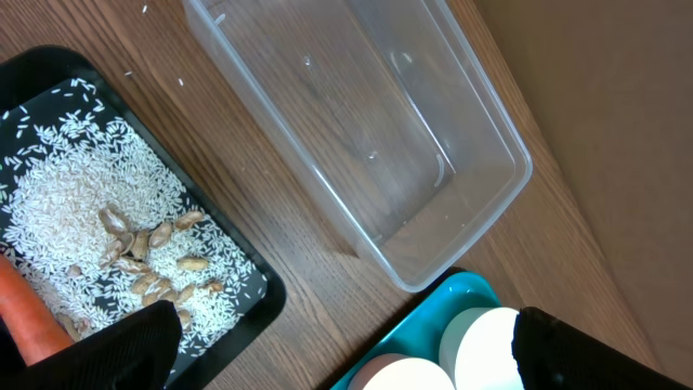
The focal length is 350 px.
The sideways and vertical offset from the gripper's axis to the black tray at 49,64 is 22 cm left and 5 cm up.
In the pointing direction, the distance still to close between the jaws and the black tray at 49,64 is 21 cm.
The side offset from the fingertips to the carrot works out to 22 cm left.
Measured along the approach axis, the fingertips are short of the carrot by 11 cm.
